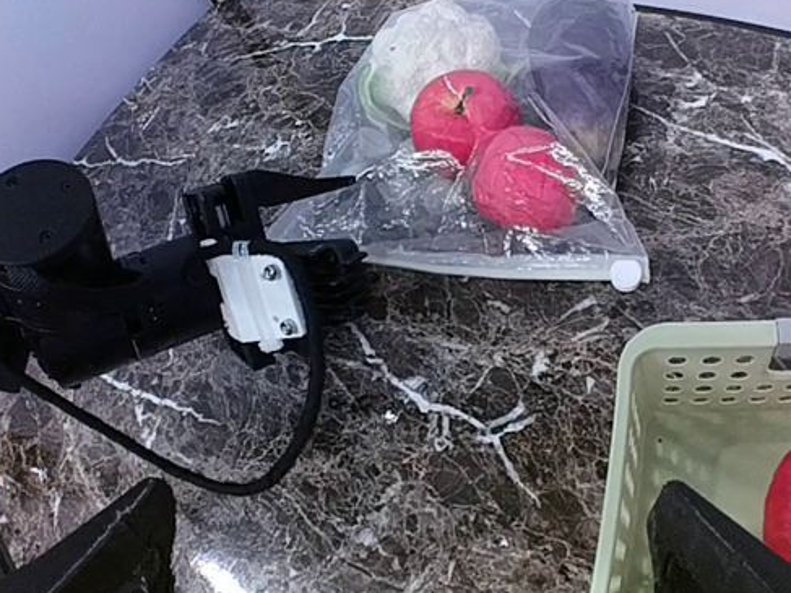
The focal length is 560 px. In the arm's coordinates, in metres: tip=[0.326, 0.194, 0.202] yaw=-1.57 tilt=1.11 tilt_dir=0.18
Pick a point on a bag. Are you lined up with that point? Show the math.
Bag: at (444, 213)
Spot straight below the gripper: (547, 560)
Error right in the image ≈ -0.041 m
Error up in the image ≈ 0.213 m
Image right, in the arm's axes = (cos(yaw), sin(yaw)) = (cos(-1.57), sin(-1.57)) = (0.001, -1.000)
Image up, in the arm's axes = (-sin(yaw), cos(yaw)) = (1.000, 0.001)
Move = error right * image right + error up * image up = -0.041 * (0.001, -1.000) + 0.213 * (1.000, 0.001) = (0.213, 0.041) m
Target = tip + move = (0.326, 0.194) + (0.213, 0.041) = (0.539, 0.235) m
Length of the move = sqrt(0.213^2 + 0.041^2) = 0.217 m
Lined up (within 0.02 m)? 0.217 >= 0.02, so no
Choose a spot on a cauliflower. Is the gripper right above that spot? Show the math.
Cauliflower: at (431, 43)
Spot straight below the gripper: (547, 560)
Error right in the image ≈ -0.030 m
Error up in the image ≈ 0.334 m
Image right, in the arm's axes = (cos(yaw), sin(yaw)) = (cos(-1.57), sin(-1.57)) = (0.001, -1.000)
Image up, in the arm's axes = (-sin(yaw), cos(yaw)) = (1.000, 0.001)
Move = error right * image right + error up * image up = -0.030 * (0.001, -1.000) + 0.334 * (1.000, 0.001) = (0.334, 0.030) m
Target = tip + move = (0.326, 0.194) + (0.334, 0.030) = (0.660, 0.224) m
Length of the move = sqrt(0.334^2 + 0.030^2) = 0.335 m
Lined up (within 0.02 m)? 0.335 >= 0.02, so no
